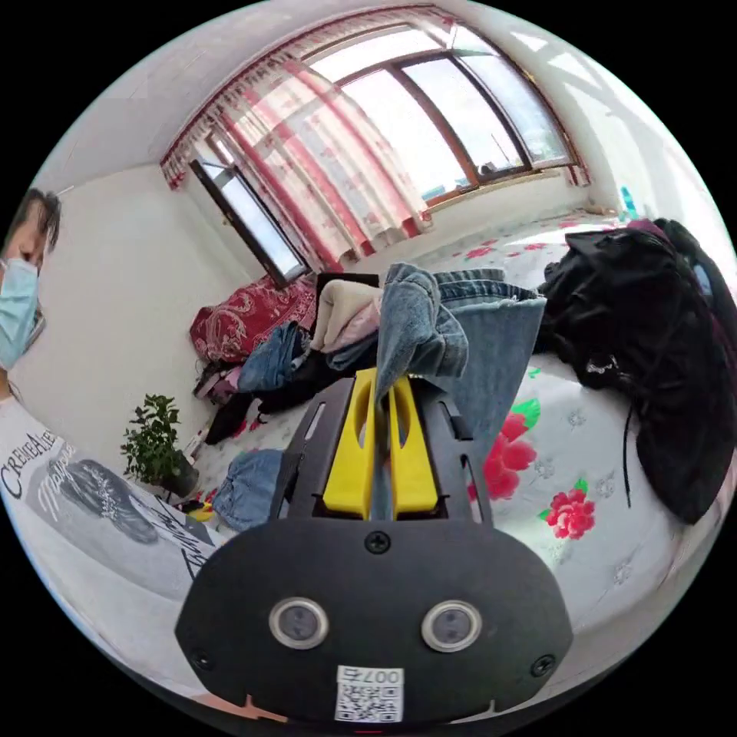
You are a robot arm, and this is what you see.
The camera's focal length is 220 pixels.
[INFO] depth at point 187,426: 46.3 inches
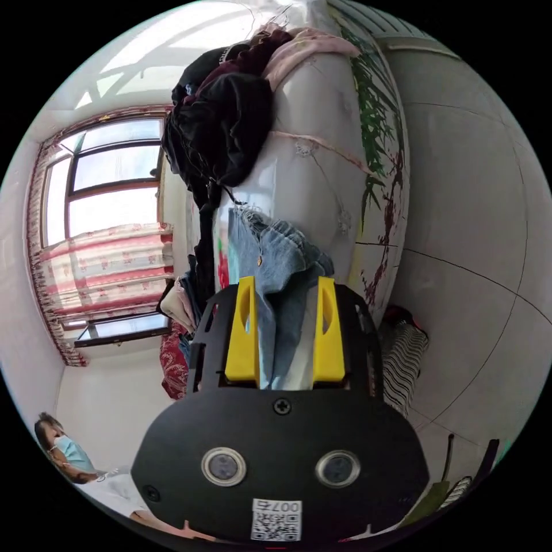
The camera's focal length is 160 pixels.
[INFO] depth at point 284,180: 8.4 inches
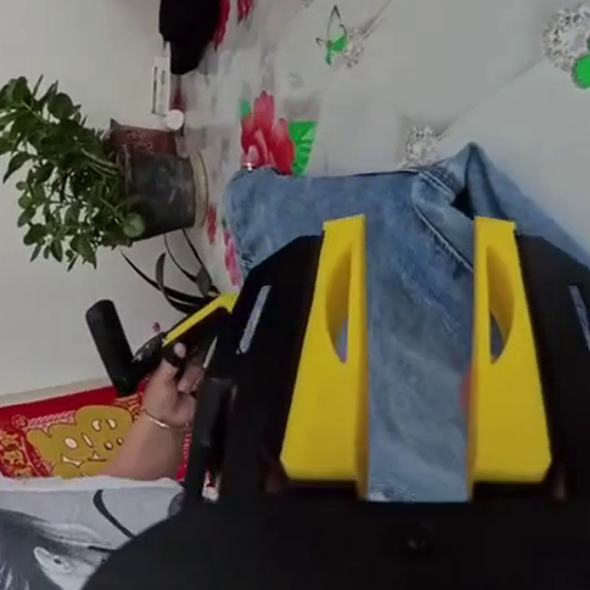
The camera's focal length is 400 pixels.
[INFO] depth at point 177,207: 34.9 inches
